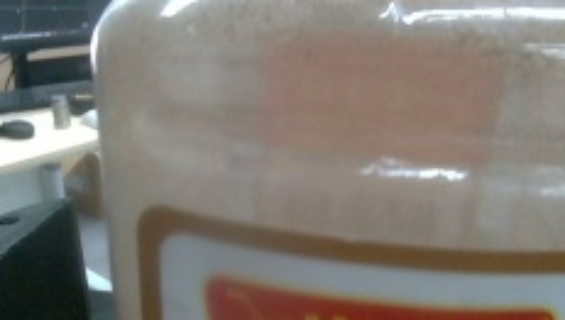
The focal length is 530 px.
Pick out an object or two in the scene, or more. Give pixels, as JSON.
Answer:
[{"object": "jar", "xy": [397, 208]}]

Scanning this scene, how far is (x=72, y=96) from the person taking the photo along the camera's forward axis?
1483mm

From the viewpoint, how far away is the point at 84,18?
5.275ft

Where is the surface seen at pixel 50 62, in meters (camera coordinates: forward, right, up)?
(1.689, -0.724, 0.303)

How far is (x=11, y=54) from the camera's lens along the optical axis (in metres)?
1.575

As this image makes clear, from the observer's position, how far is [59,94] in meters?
1.521

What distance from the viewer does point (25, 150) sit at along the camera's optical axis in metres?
1.227

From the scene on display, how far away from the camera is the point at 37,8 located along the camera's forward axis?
150.6cm

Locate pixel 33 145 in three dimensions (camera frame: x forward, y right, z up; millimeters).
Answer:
(1250, -581, 33)

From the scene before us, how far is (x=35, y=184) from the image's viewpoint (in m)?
1.704

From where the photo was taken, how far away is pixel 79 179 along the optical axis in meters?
2.201
